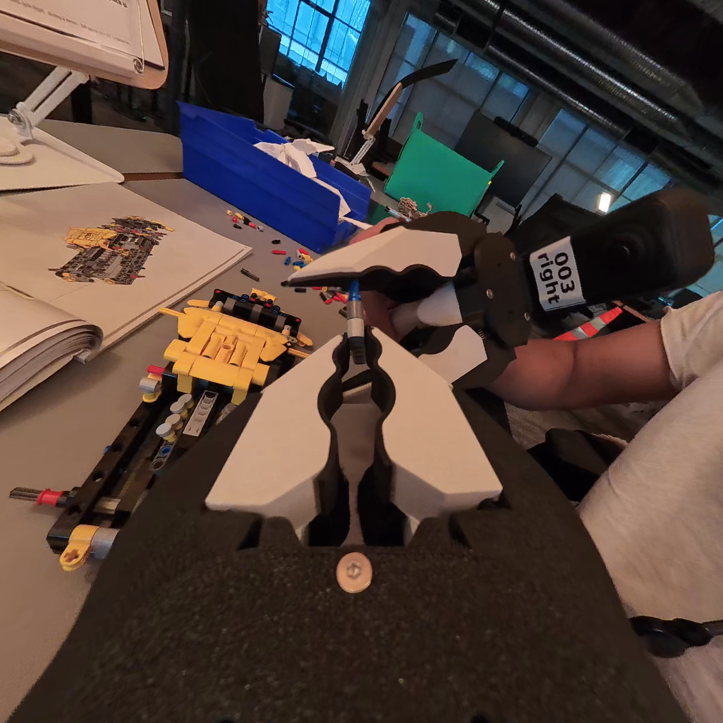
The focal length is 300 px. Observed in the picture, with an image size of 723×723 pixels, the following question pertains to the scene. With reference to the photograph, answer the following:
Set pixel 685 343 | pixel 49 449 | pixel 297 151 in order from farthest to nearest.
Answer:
pixel 297 151, pixel 685 343, pixel 49 449

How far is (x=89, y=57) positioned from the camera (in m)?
0.292

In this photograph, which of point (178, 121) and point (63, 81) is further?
point (178, 121)

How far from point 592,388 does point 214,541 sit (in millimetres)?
429

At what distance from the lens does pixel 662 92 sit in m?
3.864

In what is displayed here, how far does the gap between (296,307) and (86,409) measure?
9.02 inches

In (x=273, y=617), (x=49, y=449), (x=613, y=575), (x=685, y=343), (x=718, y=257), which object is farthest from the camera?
(x=718, y=257)

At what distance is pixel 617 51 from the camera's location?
3675mm

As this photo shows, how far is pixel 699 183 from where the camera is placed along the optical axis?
4.745m

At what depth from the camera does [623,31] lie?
3.501 m

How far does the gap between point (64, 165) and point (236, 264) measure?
240 mm

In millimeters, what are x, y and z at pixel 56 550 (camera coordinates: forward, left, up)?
(134, 135, -84)

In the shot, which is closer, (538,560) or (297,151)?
(538,560)

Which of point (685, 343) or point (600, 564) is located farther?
point (685, 343)

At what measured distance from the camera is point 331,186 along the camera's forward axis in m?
0.626

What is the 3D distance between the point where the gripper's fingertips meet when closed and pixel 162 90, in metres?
4.361

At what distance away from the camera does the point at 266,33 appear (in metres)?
2.736

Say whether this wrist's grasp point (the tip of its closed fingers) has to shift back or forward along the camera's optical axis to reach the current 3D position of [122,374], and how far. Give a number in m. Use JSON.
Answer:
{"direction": "forward", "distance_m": 0.063}

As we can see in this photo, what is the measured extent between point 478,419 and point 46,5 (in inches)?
19.11

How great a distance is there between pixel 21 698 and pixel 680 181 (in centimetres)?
768.2

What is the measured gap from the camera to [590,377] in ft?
1.180

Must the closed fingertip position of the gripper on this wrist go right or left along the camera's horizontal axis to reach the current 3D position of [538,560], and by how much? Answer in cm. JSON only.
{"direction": "right", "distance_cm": 3.2}

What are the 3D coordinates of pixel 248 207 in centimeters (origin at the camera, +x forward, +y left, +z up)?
(51.5, 19.2, 26.1)

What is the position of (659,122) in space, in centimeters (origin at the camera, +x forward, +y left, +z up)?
(424.8, -416.9, 334.6)

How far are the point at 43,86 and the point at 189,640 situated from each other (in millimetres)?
578

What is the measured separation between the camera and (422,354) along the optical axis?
5.97 inches

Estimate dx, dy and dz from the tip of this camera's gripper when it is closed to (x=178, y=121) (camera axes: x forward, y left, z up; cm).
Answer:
(49.9, 39.3, 50.0)
